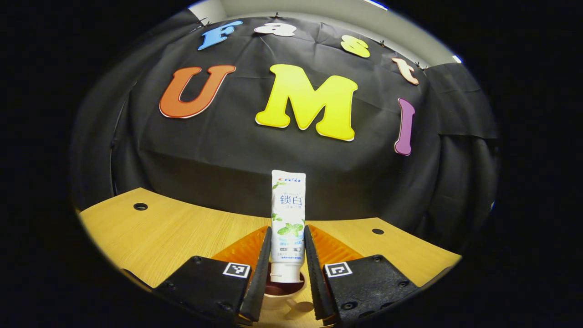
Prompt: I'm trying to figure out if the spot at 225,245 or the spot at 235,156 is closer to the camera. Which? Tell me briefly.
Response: The spot at 225,245, I think.

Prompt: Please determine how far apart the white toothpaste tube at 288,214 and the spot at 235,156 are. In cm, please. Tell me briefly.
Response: That's roughly 35.5 cm.

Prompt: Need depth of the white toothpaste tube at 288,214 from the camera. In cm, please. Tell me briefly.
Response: The camera is 12.9 cm from the white toothpaste tube at 288,214.

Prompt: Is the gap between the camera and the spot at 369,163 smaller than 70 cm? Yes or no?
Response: Yes.

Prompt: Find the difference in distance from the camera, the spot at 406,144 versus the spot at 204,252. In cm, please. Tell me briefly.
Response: Approximately 28.1 cm.

